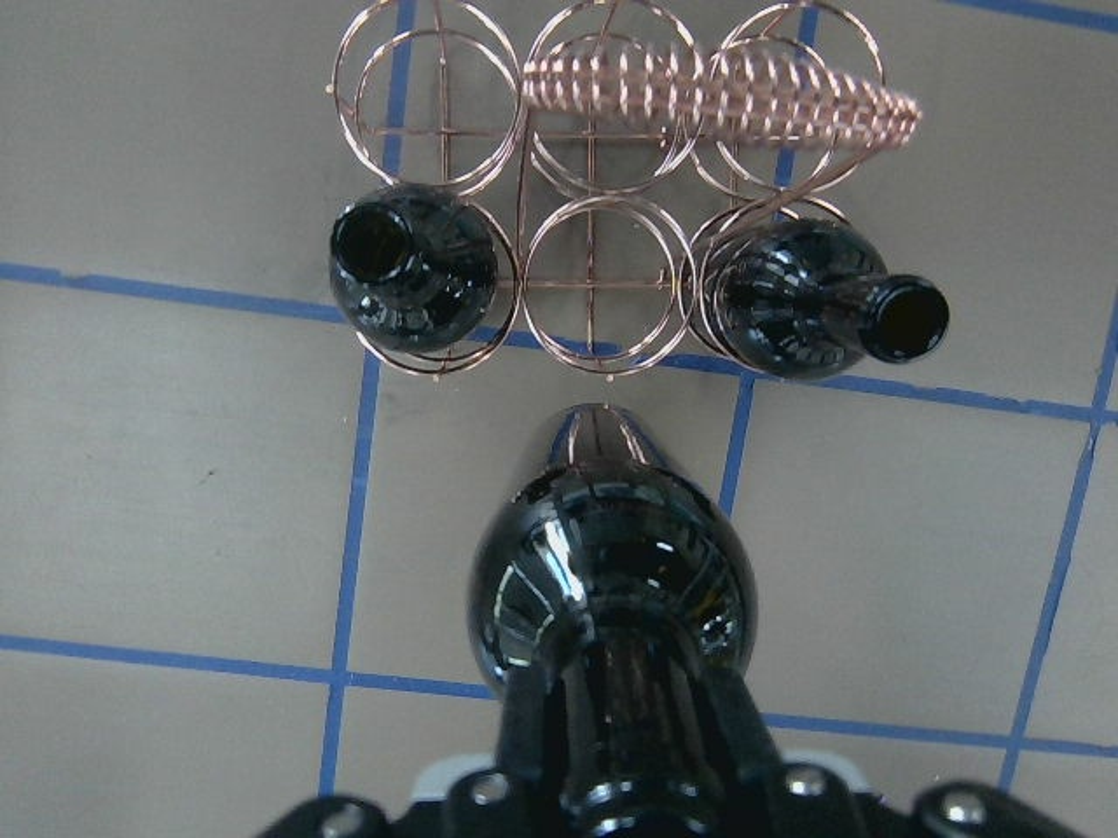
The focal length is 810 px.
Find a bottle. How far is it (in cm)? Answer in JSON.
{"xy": [413, 257], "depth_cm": 24.7}
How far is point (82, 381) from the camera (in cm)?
49.4
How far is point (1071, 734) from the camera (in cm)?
57.3
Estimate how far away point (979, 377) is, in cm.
52.2
